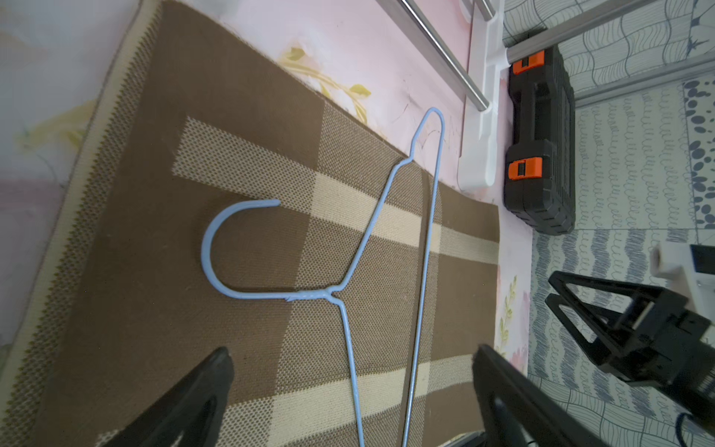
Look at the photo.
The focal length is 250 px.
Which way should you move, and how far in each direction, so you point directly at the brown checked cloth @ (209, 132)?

left 0.083 m / up 0.064 m

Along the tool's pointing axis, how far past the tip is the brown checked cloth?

0.088 m

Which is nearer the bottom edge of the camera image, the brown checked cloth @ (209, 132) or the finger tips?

the finger tips

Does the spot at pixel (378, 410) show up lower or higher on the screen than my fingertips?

lower

